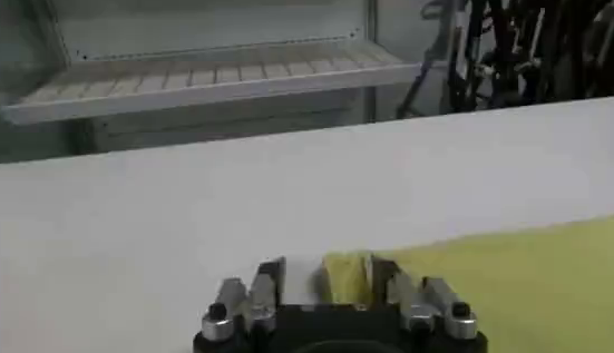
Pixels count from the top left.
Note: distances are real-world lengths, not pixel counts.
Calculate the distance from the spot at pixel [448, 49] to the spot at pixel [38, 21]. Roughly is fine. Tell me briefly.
It comes to 40 inches.
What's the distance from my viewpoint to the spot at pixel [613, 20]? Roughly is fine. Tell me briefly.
Approximately 47 inches.
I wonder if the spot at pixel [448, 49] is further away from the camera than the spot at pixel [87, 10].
no
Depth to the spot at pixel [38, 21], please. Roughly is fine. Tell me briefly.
Looks like 37 inches.
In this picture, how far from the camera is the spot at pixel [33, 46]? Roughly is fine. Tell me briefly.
I'd say 35 inches.
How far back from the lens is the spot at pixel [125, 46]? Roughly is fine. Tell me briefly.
About 39 inches from the camera.
